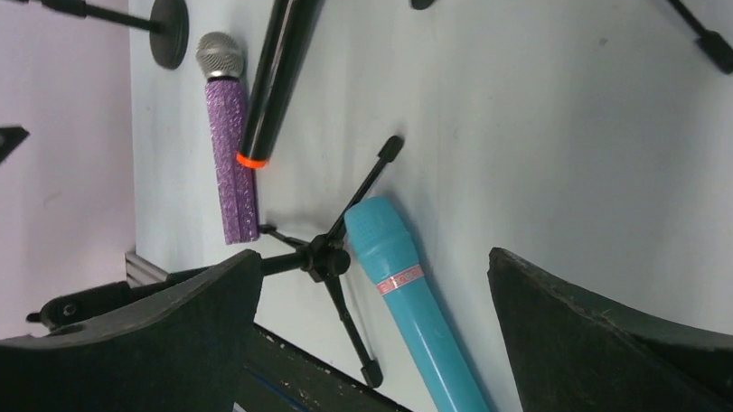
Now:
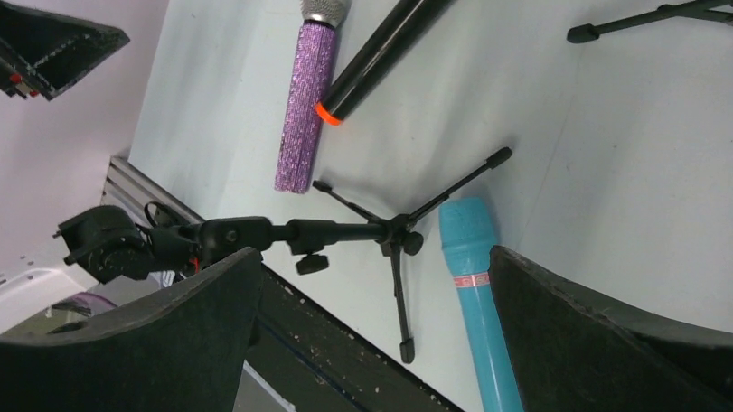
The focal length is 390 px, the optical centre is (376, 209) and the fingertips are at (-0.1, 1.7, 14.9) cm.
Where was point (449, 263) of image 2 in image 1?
[367, 270]
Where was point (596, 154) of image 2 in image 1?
[475, 113]
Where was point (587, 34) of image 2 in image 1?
out of view
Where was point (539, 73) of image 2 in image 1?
[404, 51]
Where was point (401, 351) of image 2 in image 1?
[364, 375]
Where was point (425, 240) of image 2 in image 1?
[350, 255]
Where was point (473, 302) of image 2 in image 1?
[400, 306]
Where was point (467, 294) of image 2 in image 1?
[393, 299]
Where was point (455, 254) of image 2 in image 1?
[369, 259]
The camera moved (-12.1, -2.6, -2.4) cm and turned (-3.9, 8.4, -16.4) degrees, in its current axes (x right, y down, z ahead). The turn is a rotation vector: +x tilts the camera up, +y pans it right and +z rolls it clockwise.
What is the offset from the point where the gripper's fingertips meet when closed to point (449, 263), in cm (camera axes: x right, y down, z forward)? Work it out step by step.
Same point in image 1: (367, 270)
Lens distortion: small
Corrected for the turn = (367, 270) rotated by (3.9, -8.4, 16.4) degrees = (297, 231)
Parallax in x = 297 - 449 = -152 px
Pixels from centre = 297 - 376 = -79 px
Depth = (focal length * move right - pixels from centre * move ahead) / parallax = (390 * (-12.1) - (-79) * (-2.4)) / (-152) = (-4719 - 189.6) / (-152) = -4908.6 / (-152) = 32.3 cm
Right of the camera = (x - centre x) * depth / focal length = (449 - 376) * 32.3 / 390 = 6.0 cm
Down from the camera = (y - centre y) * depth / focal length = (263 - 209) * 32.3 / 390 = 4.5 cm
From the fingertips = (right, down, depth) - fingertips = (6.0, 4.5, 32.3) - (-0.1, 1.7, 14.9) = (6.1, 2.8, 17.4) cm
Is that point where the fingertips would close? no
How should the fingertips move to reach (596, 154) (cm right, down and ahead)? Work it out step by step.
Same point in image 1: (475, 113)
Lens distortion: small
Corrected for the turn = (475, 113) rotated by (3.9, -8.4, 16.4) degrees = (444, 112)
Parallax in x = 444 - 596 = -152 px
Pixels from centre = 444 - 376 = 68 px
Depth = (focal length * move right - pixels from centre * move ahead) / parallax = (390 * (-12.1) - 68 * (-2.4)) / (-152) = (-4719 - (-163.2)) / (-152) = -4555.8 / (-152) = 30.0 cm
Right of the camera: about 17.1 cm
Down from the camera: about -4.3 cm
From the fingertips = (right, down, depth) - fingertips = (17.1, -4.3, 30.0) - (-0.1, 1.7, 14.9) = (17.2, -6.0, 15.1) cm
Is that point where the fingertips would close? no
